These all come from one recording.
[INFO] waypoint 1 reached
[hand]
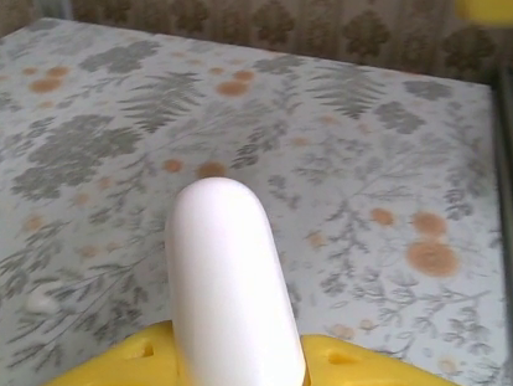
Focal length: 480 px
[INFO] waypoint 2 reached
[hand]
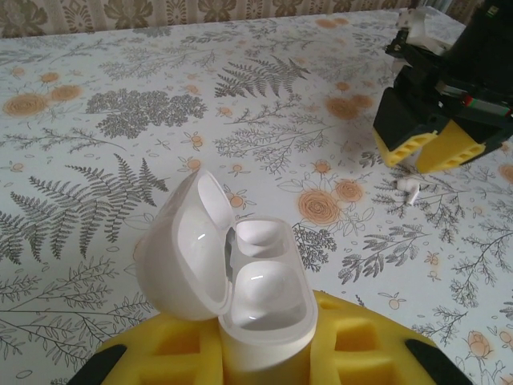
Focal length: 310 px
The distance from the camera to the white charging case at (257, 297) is 7 cm.
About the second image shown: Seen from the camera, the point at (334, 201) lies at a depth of 30 cm.
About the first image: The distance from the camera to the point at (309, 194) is 44 cm.
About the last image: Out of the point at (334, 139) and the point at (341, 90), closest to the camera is the point at (334, 139).
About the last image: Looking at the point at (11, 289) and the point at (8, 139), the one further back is the point at (8, 139).
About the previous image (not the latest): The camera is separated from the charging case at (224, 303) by 8 cm.
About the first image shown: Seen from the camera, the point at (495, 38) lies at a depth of 65 cm.
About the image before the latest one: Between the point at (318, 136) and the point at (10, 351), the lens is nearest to the point at (10, 351).
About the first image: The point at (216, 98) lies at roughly 58 cm from the camera.
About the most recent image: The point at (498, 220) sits 32 cm from the camera.
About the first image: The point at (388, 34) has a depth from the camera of 69 cm.
